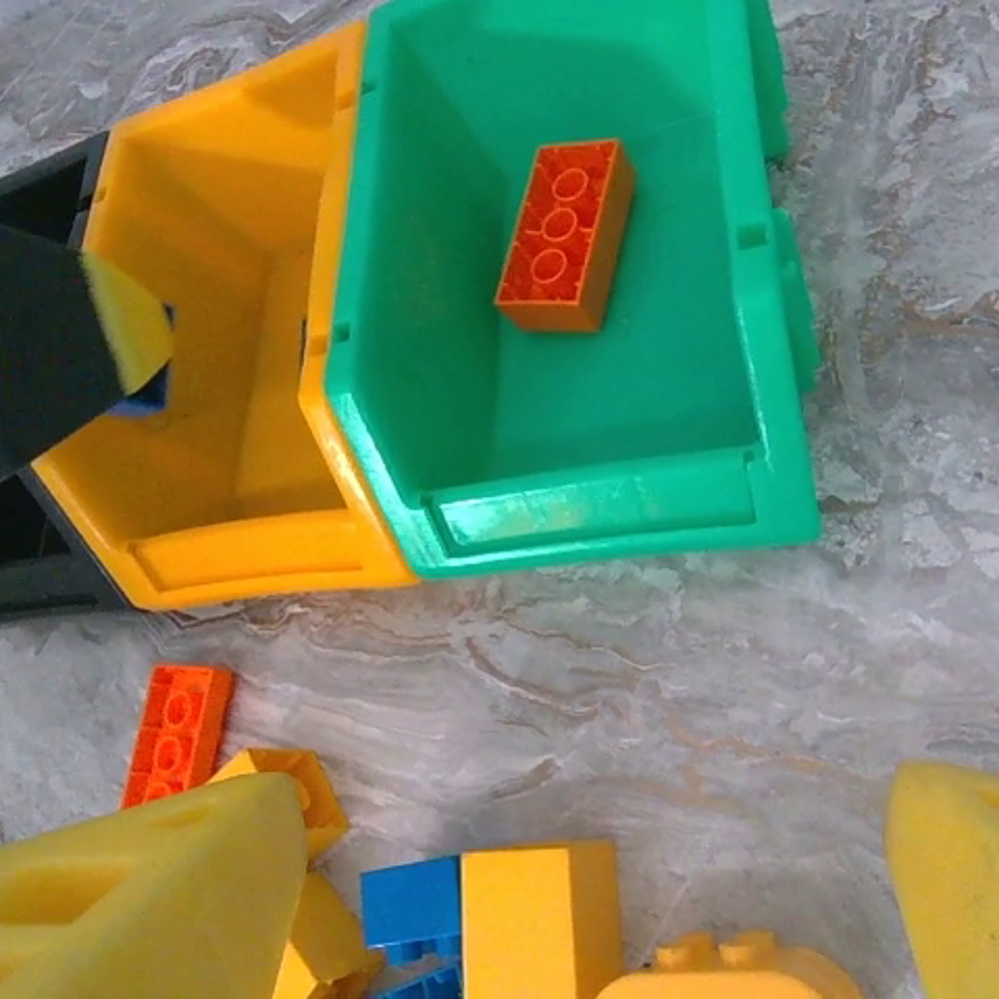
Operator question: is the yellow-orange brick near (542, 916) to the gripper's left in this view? Yep
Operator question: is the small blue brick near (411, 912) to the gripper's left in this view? Yep
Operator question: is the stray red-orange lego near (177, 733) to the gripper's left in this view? Yep
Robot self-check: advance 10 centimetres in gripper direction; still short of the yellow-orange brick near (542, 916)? Nope
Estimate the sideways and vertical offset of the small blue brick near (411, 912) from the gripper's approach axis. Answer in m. You'd move 0.047 metres left and 0.120 metres down.
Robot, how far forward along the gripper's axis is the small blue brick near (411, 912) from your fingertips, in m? 0.079 metres in the pointing direction.
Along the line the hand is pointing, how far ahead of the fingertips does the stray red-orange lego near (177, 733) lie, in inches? Still 6.5 inches.
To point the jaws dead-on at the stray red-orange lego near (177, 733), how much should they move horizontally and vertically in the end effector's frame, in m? Shift 0.152 metres left and 0.135 metres down.
